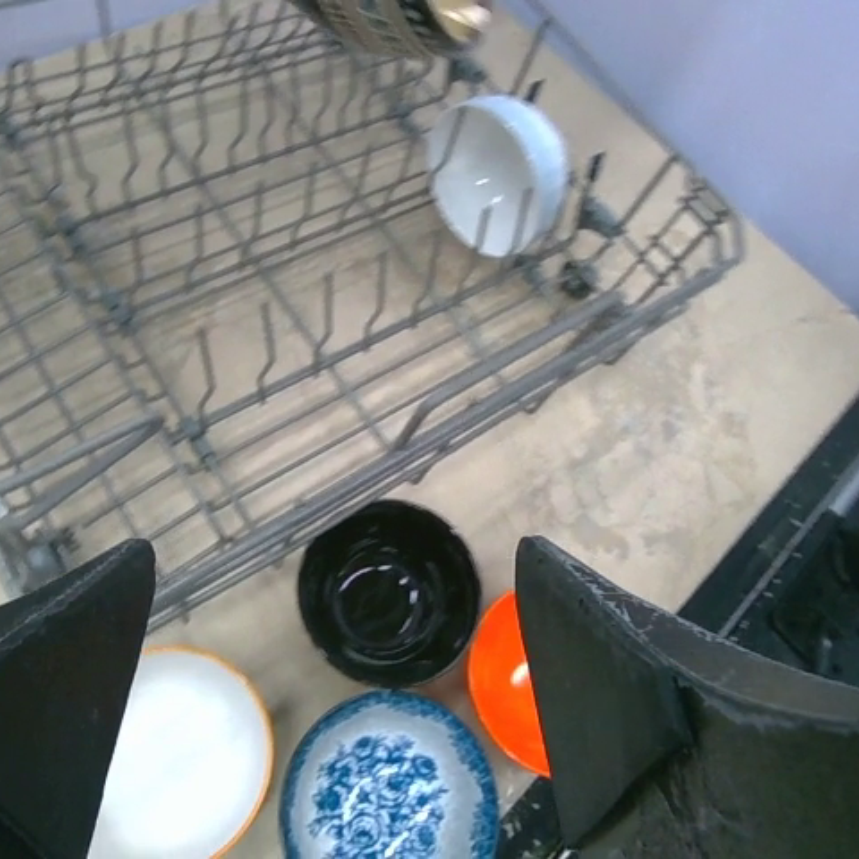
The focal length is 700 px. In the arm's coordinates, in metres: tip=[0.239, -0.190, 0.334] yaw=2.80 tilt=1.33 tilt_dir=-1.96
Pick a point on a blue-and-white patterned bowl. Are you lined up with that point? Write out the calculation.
Blue-and-white patterned bowl: pixel (389, 779)
Going straight down, the gripper lands at: (265, 708)
Gap right in the picture ≈ 0.077 m
Gap up in the picture ≈ -0.033 m
Picture right, in the arm's axes = (cos(yaw), sin(yaw)) = (cos(2.80), sin(2.80)) = (-0.942, 0.335)
Picture up, in the arm's axes = (-sin(yaw), cos(yaw)) = (-0.335, -0.942)
Move = gap right * picture right + gap up * picture up = 0.077 * (-0.942, 0.335) + (-0.033) * (-0.335, -0.942) = (-0.061, 0.057) m
Goal = tip + move = (0.239, -0.190) + (-0.061, 0.057) = (0.178, -0.133) m
Length of the move = sqrt((-0.061)^2 + 0.057^2) = 0.083 m
Lined up (within 0.02 m)? 0.083 >= 0.02, so no
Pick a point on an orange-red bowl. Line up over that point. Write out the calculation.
Orange-red bowl: pixel (500, 688)
Going straight down, the gripper lands at: (265, 708)
Gap right in the picture ≈ 0.145 m
Gap up in the picture ≈ 0.017 m
Picture right, in the arm's axes = (cos(yaw), sin(yaw)) = (cos(2.80), sin(2.80)) = (-0.942, 0.335)
Picture up, in the arm's axes = (-sin(yaw), cos(yaw)) = (-0.335, -0.942)
Move = gap right * picture right + gap up * picture up = 0.145 * (-0.942, 0.335) + 0.017 * (-0.335, -0.942) = (-0.142, 0.033) m
Goal = tip + move = (0.239, -0.190) + (-0.142, 0.033) = (0.097, -0.157) m
Length of the move = sqrt((-0.142)^2 + 0.033^2) = 0.146 m
Lined up before moving (within 0.02 m)? 0.146 >= 0.02, so no
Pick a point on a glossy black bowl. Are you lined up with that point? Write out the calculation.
Glossy black bowl: pixel (389, 580)
Going straight down, the gripper lands at: (265, 708)
Gap right in the picture ≈ 0.076 m
Gap up in the picture ≈ 0.084 m
Picture right, in the arm's axes = (cos(yaw), sin(yaw)) = (cos(2.80), sin(2.80)) = (-0.942, 0.335)
Picture up, in the arm's axes = (-sin(yaw), cos(yaw)) = (-0.335, -0.942)
Move = gap right * picture right + gap up * picture up = 0.076 * (-0.942, 0.335) + 0.084 * (-0.335, -0.942) = (-0.100, -0.054) m
Goal = tip + move = (0.239, -0.190) + (-0.100, -0.054) = (0.139, -0.244) m
Length of the move = sqrt((-0.100)^2 + (-0.054)^2) = 0.114 m
Lined up (within 0.02 m)? 0.114 >= 0.02, so no
